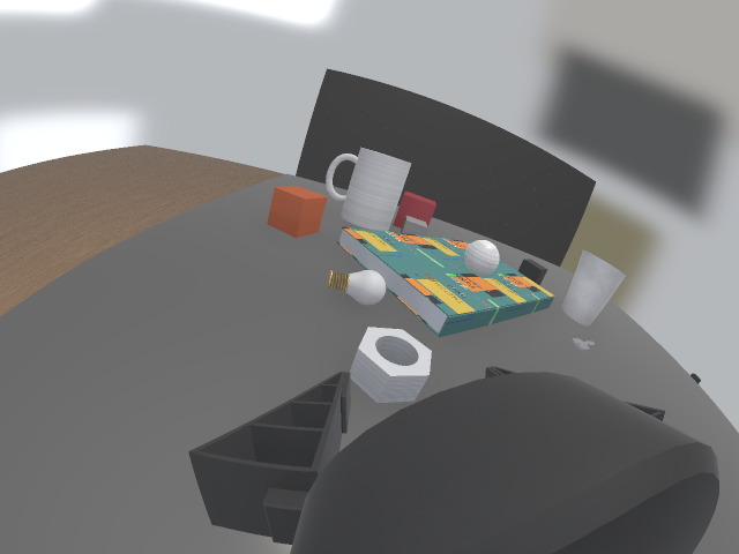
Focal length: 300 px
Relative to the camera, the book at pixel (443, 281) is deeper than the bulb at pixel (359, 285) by 5.8 cm.
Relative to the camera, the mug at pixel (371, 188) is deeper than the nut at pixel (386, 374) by 26.5 cm.
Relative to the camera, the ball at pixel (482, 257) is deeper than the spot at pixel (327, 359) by 13.7 cm.
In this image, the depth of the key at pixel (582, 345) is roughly 28.3 cm.
